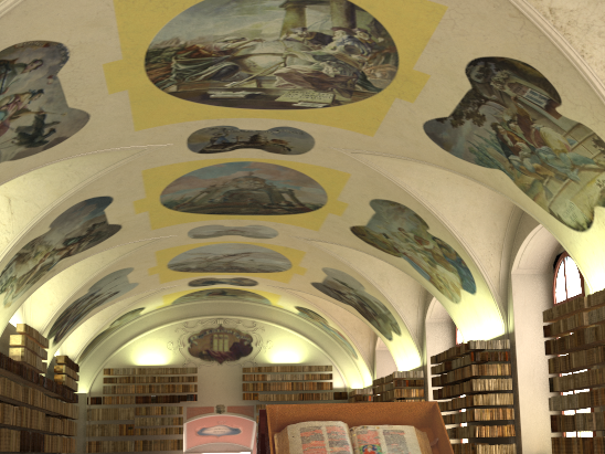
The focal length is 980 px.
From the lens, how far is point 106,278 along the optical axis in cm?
2808

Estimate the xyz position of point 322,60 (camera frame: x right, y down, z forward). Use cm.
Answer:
(32, -253, 1492)

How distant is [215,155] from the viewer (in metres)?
19.6

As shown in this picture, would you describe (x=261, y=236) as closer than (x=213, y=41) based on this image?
No

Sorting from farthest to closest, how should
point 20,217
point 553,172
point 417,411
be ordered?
point 20,217, point 553,172, point 417,411

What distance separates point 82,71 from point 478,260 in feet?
32.6

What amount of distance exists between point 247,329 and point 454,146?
2214cm

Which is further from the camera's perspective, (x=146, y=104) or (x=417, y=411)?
(x=146, y=104)

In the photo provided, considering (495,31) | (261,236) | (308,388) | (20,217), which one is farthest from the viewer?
(308,388)

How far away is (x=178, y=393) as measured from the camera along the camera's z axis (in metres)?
36.9

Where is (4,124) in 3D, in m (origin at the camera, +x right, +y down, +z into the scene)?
(-4.30, -1.48, 14.43)

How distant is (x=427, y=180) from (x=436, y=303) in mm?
8948

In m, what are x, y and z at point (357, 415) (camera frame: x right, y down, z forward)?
(0.39, 1.33, 6.87)

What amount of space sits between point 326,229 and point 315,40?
10961 mm

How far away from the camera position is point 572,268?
64.4 ft

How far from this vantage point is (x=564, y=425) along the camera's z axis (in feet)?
49.8

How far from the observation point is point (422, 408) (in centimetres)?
699

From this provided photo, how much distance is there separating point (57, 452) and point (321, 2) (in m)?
20.1

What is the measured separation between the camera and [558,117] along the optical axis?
13.9 metres

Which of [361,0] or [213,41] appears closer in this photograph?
[361,0]

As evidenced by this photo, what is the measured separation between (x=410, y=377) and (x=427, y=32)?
16137 mm

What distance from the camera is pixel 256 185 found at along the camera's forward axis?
71.9 ft

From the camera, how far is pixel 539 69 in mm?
13120
